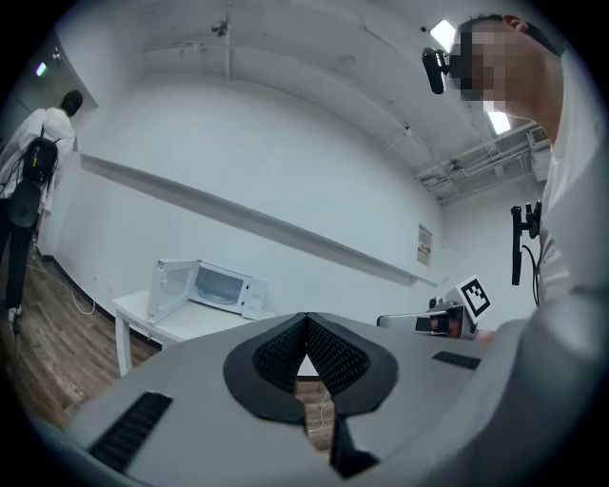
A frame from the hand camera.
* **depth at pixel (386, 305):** 63.8 inches
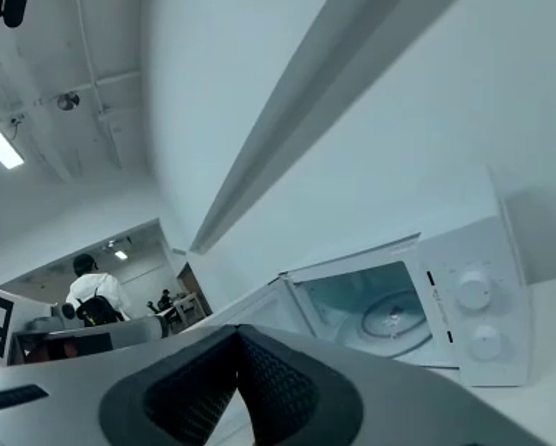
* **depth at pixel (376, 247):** 12.7 inches
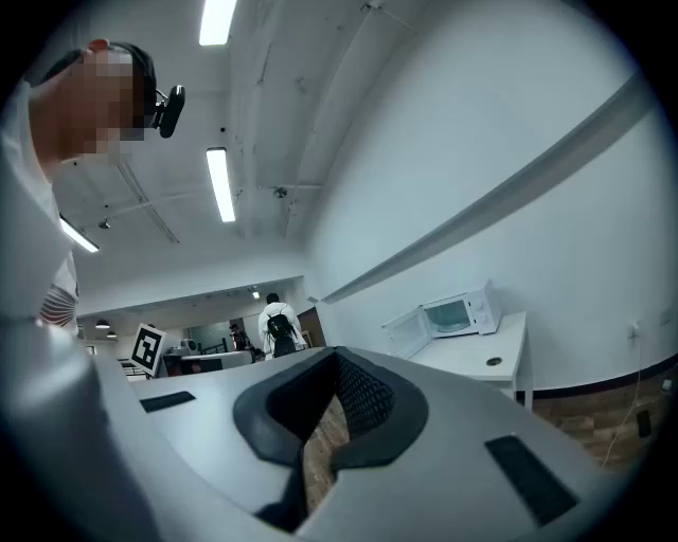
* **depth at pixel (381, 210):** 58.3 inches
